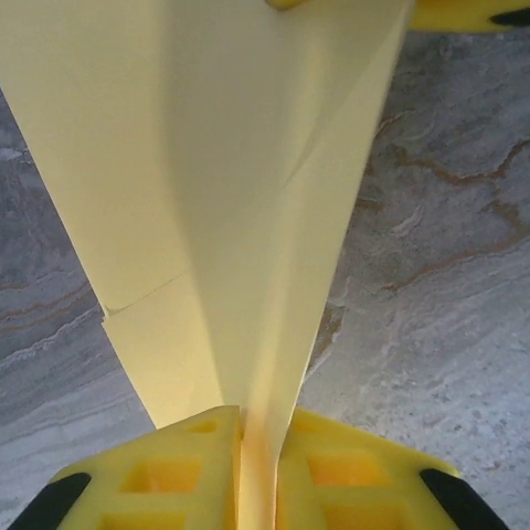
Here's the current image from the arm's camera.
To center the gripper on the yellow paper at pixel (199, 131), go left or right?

Left.

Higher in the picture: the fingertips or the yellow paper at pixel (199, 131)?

The yellow paper at pixel (199, 131).

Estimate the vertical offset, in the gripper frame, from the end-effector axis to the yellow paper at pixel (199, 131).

Up by 5.6 cm.

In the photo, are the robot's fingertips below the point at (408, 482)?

No.

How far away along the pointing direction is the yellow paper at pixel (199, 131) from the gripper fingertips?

3.5 cm.

